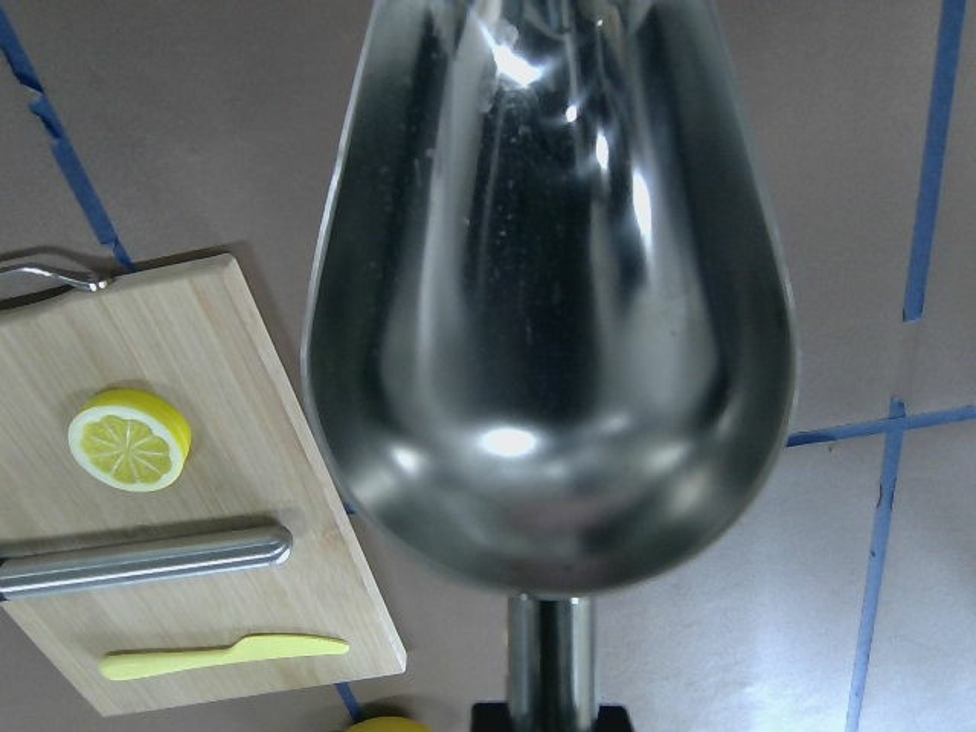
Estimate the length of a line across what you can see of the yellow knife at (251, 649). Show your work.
Physical size ≈ 16.7 cm
Edge pixels: (99, 668), (337, 639)
Apparent size = √((337 - 99)² + (668 - 639)²) = 240 px
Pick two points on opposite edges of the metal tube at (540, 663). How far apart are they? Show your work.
Physical size ≈ 1.5 cm
Edge pixels: (510, 663), (593, 663)
Apparent size = 593 - 510 = 83 px
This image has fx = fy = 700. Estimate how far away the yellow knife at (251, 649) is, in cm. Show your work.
Distance from the camera = focal length × physical size / apparent size = 700 × 16.7 / 240 = 48.7 cm
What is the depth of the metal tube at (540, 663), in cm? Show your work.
Distance from the camera = focal length × physical size / apparent size = 700 × 1.5 / 83 = 12.7 cm
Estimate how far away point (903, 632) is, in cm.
52.1
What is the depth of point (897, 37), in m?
0.302
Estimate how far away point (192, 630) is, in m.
0.478
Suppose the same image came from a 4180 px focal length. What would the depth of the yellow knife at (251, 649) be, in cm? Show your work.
Distance from the camera = focal length × physical size / apparent size = 4180 × 16.7 / 240 = 290.9 cm
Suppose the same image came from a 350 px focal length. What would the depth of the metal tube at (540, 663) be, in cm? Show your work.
Distance from the camera = focal length × physical size / apparent size = 350 × 1.5 / 83 = 6.3 cm
